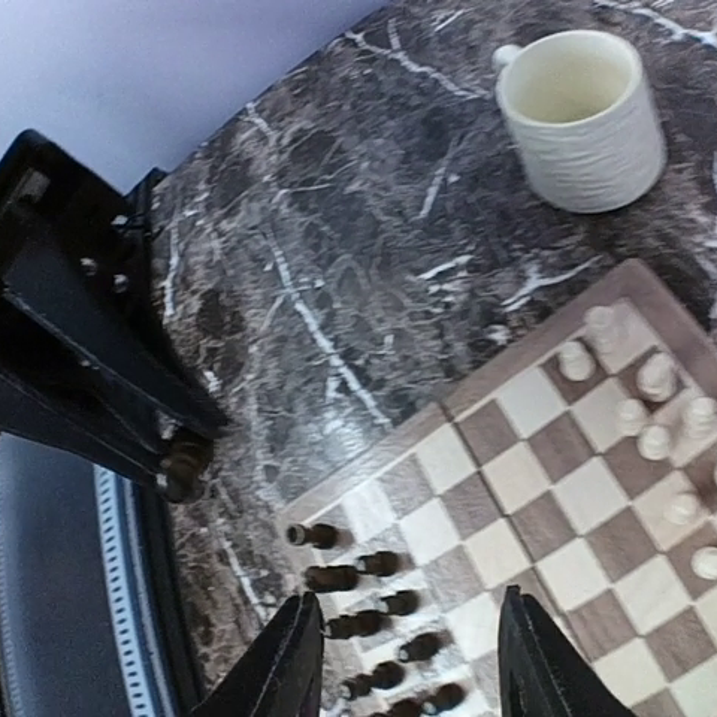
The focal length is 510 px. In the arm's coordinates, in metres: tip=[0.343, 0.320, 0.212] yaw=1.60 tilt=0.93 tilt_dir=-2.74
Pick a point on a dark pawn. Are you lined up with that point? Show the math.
Dark pawn: at (321, 537)
Going straight down, the gripper lands at: (561, 578)
Gap right in the picture ≈ -0.142 m
Gap up in the picture ≈ 0.027 m
Picture right, in the arm's axes = (cos(yaw), sin(yaw)) = (cos(1.60), sin(1.60)) = (-0.029, 1.000)
Picture up, in the arm's axes = (-sin(yaw), cos(yaw)) = (-1.000, -0.029)
Move = gap right × picture right + gap up × picture up = -0.142 × (-0.029, 1.000) + 0.027 × (-1.000, -0.029) = (-0.023, -0.143) m
Target = tip + move = (0.343, 0.320) + (-0.023, -0.143) = (0.320, 0.177) m
Length of the move = √((-0.023)² + (-0.143)²) = 0.145 m
Lined up (within 0.02 m)? 0.145 ≥ 0.02, so no
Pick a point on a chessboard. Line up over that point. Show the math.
Chessboard: at (650, 519)
Going straight down, the gripper lands at: (561, 578)
Gap right in the picture ≈ 0.048 m
Gap up in the picture ≈ 0.026 m
Picture right, in the arm's axes = (cos(yaw), sin(yaw)) = (cos(1.60), sin(1.60)) = (-0.029, 1.000)
Picture up, in the arm's axes = (-sin(yaw), cos(yaw)) = (-1.000, -0.029)
Move = gap right × picture right + gap up × picture up = 0.048 × (-0.029, 1.000) + 0.026 × (-1.000, -0.029) = (-0.027, 0.047) m
Target = tip + move = (0.343, 0.320) + (-0.027, 0.047) = (0.316, 0.367) m
Length of the move = √((-0.027)² + 0.047²) = 0.054 m
Lined up before moving (within 0.02 m)? 0.054 ≥ 0.02, so no
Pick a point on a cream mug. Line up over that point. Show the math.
Cream mug: at (574, 93)
Going straight down, the gripper lands at: (561, 578)
Gap right in the picture ≈ 0.056 m
Gap up in the picture ≈ 0.303 m
Picture right, in the arm's axes = (cos(yaw), sin(yaw)) = (cos(1.60), sin(1.60)) = (-0.029, 1.000)
Picture up, in the arm's axes = (-sin(yaw), cos(yaw)) = (-1.000, -0.029)
Move = gap right × picture right + gap up × picture up = 0.056 × (-0.029, 1.000) + 0.303 × (-1.000, -0.029) = (-0.305, 0.047) m
Target = tip + move = (0.343, 0.320) + (-0.305, 0.047) = (0.038, 0.367) m
Length of the move = √((-0.305)² + 0.047²) = 0.309 m
Lined up before moving (within 0.02 m)? 0.309 ≥ 0.02, so no
